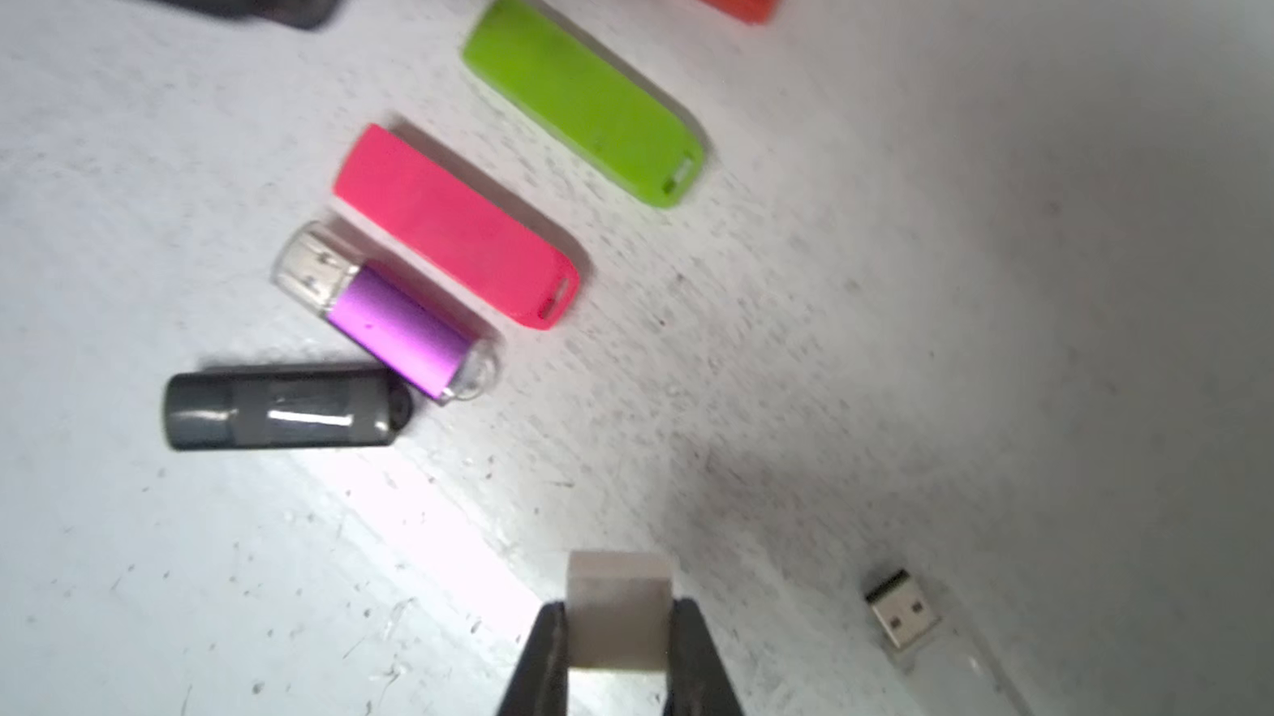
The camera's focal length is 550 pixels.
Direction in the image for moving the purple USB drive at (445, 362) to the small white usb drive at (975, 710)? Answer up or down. down
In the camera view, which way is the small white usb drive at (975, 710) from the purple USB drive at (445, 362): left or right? right
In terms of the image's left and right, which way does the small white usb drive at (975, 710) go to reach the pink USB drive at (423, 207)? left
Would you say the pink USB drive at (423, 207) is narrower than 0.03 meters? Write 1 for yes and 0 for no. 1
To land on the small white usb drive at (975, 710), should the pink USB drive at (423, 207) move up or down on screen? down
